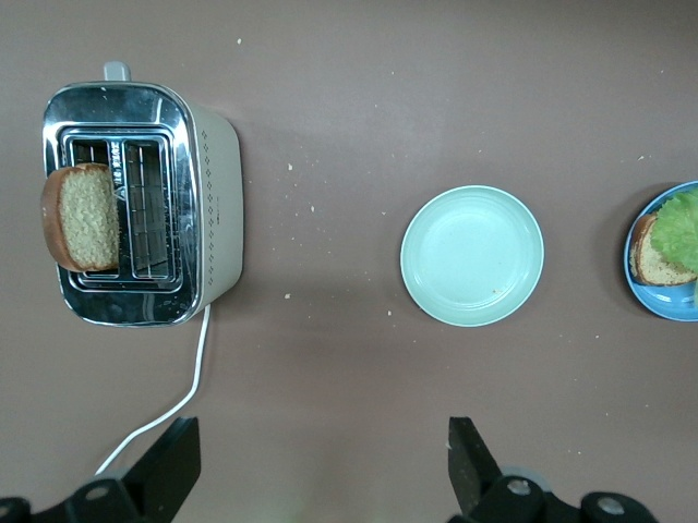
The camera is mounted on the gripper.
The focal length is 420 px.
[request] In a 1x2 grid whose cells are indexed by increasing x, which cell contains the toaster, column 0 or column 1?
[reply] column 0
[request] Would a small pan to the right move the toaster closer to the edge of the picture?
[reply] yes
